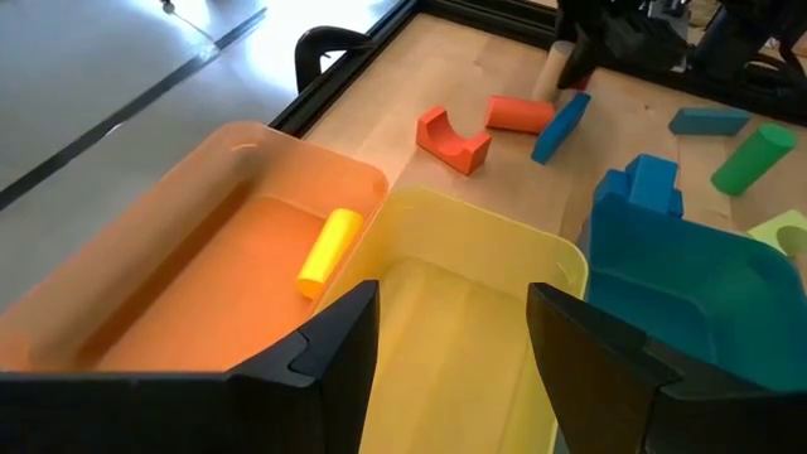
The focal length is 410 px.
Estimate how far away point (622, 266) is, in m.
0.307
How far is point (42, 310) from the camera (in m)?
0.201
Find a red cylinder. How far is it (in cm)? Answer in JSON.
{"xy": [517, 114], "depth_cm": 38.6}
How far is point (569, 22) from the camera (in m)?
0.389
